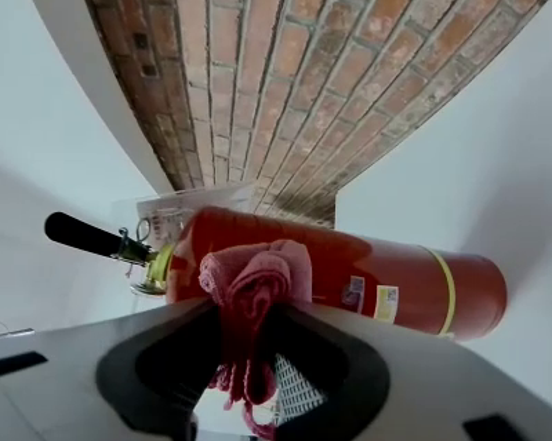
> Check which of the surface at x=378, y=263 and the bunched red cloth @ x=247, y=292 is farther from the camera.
surface at x=378, y=263
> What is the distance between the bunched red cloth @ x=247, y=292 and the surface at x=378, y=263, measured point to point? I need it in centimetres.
12.5
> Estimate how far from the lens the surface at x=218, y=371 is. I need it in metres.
0.104
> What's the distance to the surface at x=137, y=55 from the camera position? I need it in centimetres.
29.5
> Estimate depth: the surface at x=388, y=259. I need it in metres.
0.182
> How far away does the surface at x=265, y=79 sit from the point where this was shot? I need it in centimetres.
36.3
